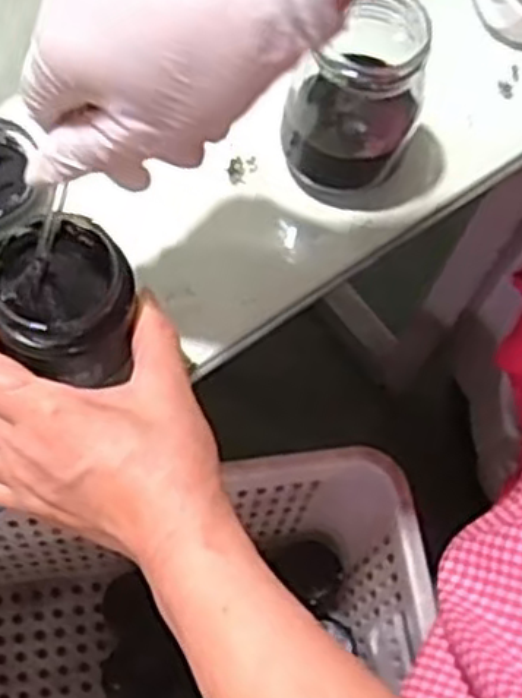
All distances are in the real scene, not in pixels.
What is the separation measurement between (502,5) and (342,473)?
0.384m

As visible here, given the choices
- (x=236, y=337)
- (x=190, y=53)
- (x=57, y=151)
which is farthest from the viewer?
(x=236, y=337)

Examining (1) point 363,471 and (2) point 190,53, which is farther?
(1) point 363,471

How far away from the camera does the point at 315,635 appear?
1.162ft

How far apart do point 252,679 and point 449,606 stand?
1.240 ft

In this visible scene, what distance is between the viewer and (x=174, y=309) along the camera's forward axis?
48.5cm

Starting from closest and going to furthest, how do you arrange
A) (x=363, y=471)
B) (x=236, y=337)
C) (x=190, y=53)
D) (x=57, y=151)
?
(x=190, y=53), (x=57, y=151), (x=236, y=337), (x=363, y=471)

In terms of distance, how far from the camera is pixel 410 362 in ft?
3.669

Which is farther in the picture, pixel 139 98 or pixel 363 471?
pixel 363 471

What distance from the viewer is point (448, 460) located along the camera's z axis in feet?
3.697

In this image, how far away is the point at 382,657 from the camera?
86.4cm

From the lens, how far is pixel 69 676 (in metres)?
0.978

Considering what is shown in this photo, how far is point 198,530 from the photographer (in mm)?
382

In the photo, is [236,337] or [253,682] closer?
[253,682]

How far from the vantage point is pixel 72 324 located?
402 mm

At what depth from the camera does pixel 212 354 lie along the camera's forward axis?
47.8 centimetres

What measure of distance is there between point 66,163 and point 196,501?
0.142 meters

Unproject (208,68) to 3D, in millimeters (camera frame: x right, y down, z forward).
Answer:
(-18, -90, 319)

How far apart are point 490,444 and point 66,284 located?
0.665 metres

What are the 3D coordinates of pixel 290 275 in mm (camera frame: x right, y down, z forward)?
(14, -37, 504)

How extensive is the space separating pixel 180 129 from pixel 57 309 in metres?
0.109

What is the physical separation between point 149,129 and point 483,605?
441 millimetres

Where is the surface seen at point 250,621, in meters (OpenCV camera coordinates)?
(-0.004, 0.101, 0.352)
